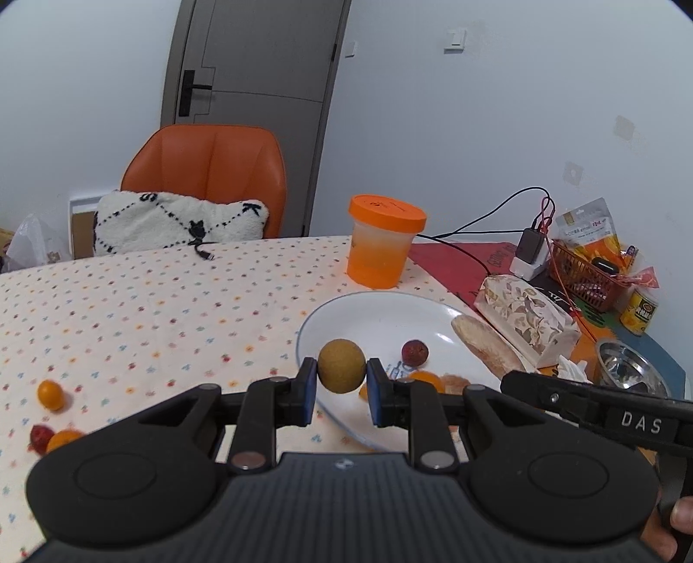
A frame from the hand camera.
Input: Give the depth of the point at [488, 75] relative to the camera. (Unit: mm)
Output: 785mm.
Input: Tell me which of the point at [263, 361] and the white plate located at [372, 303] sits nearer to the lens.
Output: The point at [263, 361].
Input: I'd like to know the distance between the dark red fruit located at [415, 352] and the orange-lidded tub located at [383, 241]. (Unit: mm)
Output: 164mm.
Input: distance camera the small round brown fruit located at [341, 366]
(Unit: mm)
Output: 147mm.
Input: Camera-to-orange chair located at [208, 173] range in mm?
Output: 819mm.
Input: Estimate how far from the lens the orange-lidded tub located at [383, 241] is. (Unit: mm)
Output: 402mm.
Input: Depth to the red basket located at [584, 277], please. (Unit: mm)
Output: 566mm.
